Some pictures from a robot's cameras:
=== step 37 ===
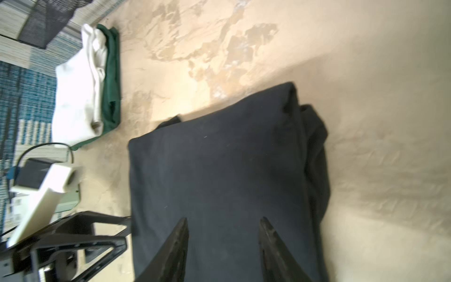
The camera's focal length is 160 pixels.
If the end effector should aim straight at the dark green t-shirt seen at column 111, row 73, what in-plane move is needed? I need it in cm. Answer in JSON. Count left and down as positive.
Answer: {"left_cm": 23.4, "down_cm": -5.5}
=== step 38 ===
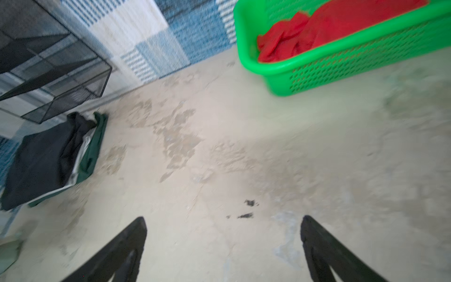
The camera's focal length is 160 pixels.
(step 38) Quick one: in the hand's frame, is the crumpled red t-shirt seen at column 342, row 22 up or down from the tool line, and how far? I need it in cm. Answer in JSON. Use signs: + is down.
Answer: {"down_cm": -13.3}
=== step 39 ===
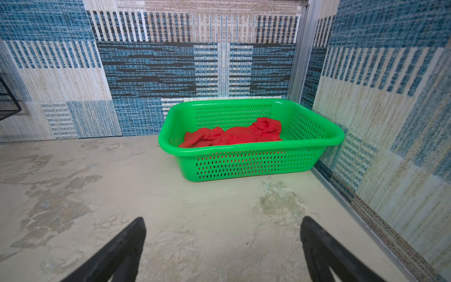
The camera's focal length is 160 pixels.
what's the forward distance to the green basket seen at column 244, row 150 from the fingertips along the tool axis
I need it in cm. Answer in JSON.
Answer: {"estimate_cm": 17.4}
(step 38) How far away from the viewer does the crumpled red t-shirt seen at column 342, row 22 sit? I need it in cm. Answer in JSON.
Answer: {"estimate_cm": 26.2}
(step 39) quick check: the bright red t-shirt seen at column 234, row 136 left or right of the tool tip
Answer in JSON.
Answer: {"estimate": "right"}
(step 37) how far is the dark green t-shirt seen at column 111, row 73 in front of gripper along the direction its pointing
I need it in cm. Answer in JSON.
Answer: {"estimate_cm": 29.9}
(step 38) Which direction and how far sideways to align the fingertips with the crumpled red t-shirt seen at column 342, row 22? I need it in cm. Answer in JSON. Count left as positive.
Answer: {"left_cm": -20.1}
